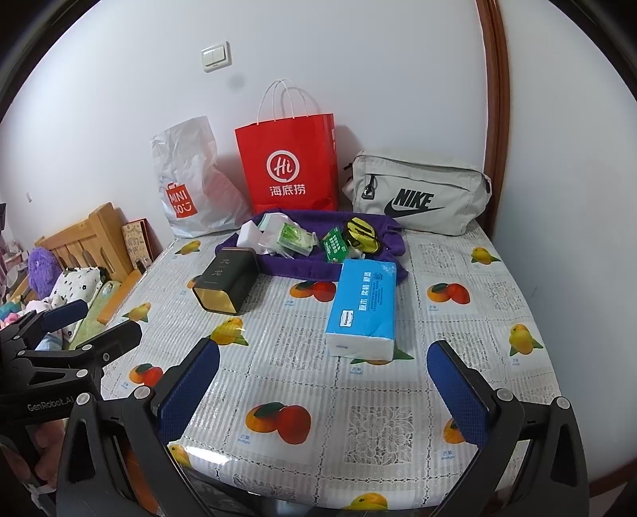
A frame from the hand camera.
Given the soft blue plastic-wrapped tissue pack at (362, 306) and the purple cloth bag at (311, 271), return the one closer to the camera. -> the soft blue plastic-wrapped tissue pack
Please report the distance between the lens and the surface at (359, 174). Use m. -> approx. 0.582 m
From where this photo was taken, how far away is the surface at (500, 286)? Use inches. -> approx. 15.5 in
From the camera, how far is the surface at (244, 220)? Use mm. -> approx. 663 mm
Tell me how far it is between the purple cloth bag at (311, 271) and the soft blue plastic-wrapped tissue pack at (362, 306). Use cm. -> approx. 15.8 cm
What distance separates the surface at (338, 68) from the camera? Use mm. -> approx. 489 mm
